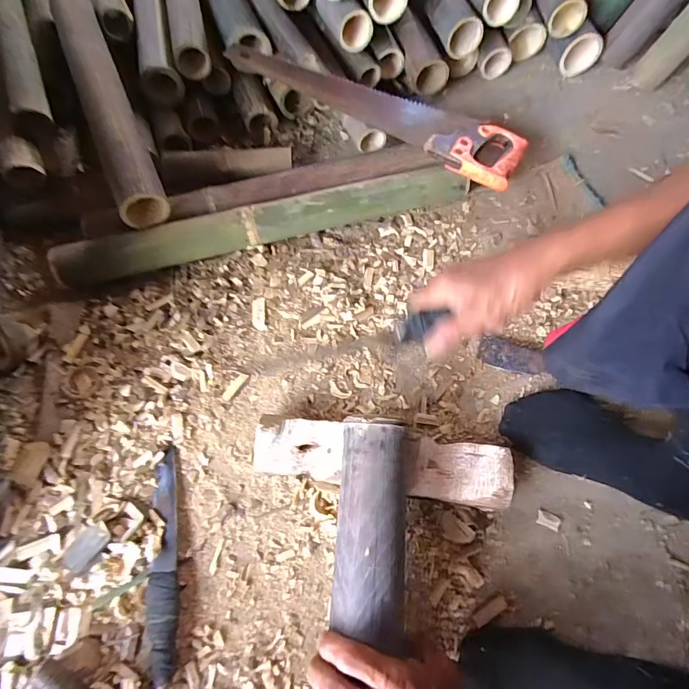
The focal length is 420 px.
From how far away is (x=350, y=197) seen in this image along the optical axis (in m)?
0.66

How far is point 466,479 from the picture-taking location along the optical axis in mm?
486

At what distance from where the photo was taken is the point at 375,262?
66.6 centimetres

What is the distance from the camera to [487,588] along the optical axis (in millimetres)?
468

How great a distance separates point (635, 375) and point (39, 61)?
3.188ft

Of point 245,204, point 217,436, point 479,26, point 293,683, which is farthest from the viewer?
point 479,26

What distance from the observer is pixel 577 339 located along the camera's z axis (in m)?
0.34

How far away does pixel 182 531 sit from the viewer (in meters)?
0.51

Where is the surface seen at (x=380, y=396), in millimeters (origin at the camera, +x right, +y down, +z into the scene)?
(49, 71, 571)

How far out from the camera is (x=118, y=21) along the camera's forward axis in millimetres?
748

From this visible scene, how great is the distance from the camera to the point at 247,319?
63.1cm

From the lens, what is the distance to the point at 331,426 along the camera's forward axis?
52.4 cm

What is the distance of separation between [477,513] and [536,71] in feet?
2.84

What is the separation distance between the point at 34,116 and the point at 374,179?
21.14 inches

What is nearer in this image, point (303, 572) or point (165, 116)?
point (303, 572)

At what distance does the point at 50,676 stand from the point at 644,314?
0.65 metres

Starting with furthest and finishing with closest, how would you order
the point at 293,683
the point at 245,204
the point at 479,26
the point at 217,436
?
the point at 479,26, the point at 245,204, the point at 217,436, the point at 293,683

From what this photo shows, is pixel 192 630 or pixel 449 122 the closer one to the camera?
pixel 192 630

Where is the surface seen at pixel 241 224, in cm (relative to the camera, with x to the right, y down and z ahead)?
(-15.8, -18.4, 63.8)

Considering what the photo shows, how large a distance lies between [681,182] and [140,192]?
24.18 inches

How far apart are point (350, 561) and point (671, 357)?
1.075ft

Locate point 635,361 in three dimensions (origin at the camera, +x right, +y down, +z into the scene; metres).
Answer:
(0.235, 0.014, 0.336)

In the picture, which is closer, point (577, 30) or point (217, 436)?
point (217, 436)
